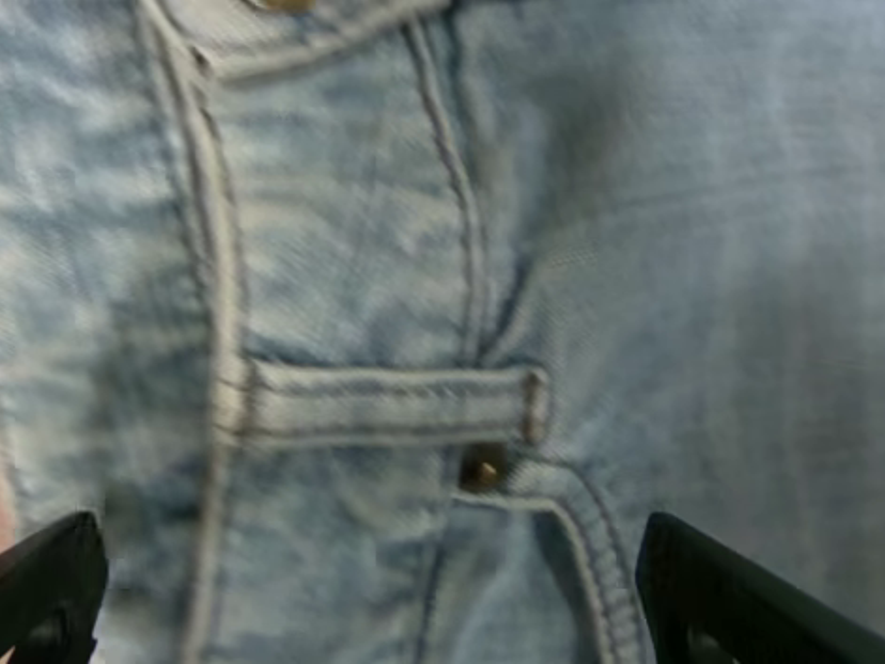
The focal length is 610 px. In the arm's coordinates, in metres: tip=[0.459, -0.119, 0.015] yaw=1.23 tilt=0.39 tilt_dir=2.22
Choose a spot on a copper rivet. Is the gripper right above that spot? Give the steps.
Copper rivet: at (483, 469)
Where the gripper would land: (347, 491)
Gap right in the image ≈ 0.028 m
Gap up in the image ≈ 0.002 m
Image right, in the arm's axes = (cos(yaw), sin(yaw)) = (cos(1.23), sin(1.23)) = (0.334, 0.942)
Image up, in the arm's axes = (-sin(yaw), cos(yaw)) = (-0.942, 0.334)
Move = gap right · image right + gap up · image up = 0.028 · (0.334, 0.942) + 0.002 · (-0.942, 0.334) = (0.007, 0.027) m
Goal = tip + move = (0.459, -0.119) + (0.007, 0.027) = (0.466, -0.092) m
Length of the move = √(0.007² + 0.027²) = 0.028 m
Lined up (within 0.02 m)? 0.028 ≥ 0.02, so no
